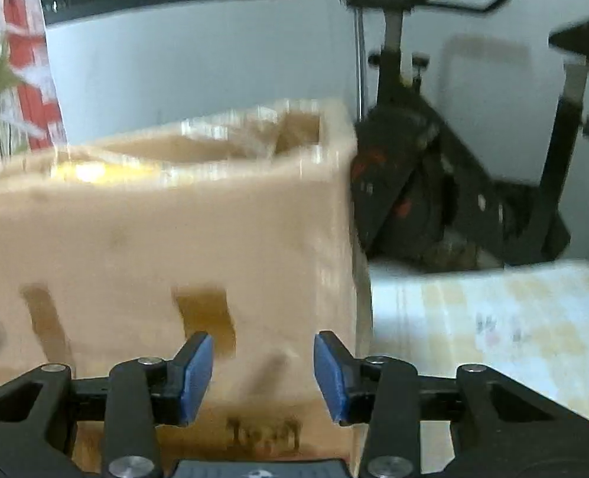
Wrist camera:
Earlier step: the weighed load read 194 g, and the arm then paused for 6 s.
What's the distance to the surface at (283, 15) from the camera position in inches? -> approx. 56 inches
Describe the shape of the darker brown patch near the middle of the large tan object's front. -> roughly rectangular
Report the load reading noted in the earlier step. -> 194 g
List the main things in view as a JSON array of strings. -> ["cardboard box", "two-fingered gripper", "black exercise machine", "pale patterned surface", "grey wall"]
Need depth of the surface at (328, 167) from the camera. I need it in inches. -> approx. 7 inches
How far into the scene is the surface at (523, 202), counting from the camera in inches? -> approx. 42 inches
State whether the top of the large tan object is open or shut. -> open
Depth estimate for the exercise bike near (472, 174), please. I need it in inches. -> approx. 41 inches
